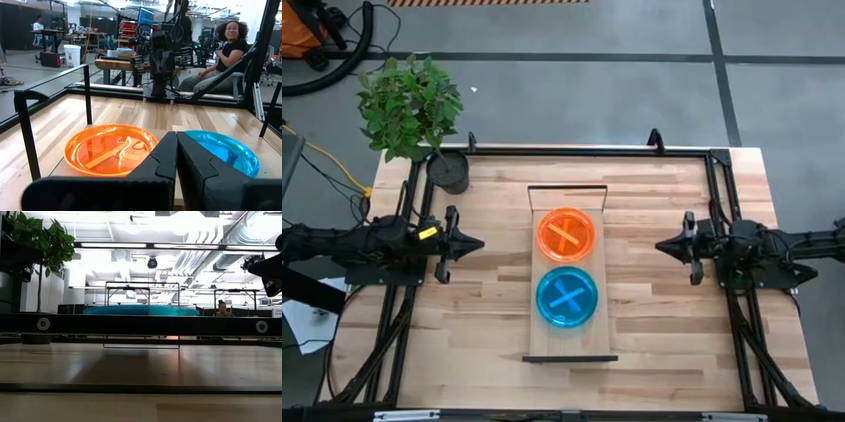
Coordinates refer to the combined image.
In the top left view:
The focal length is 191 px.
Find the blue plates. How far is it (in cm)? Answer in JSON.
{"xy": [224, 151], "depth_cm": 37.1}
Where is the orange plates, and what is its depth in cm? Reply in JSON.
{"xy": [111, 149], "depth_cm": 34.4}
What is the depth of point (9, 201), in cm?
27.8
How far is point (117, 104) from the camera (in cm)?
70.7
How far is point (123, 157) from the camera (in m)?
0.324
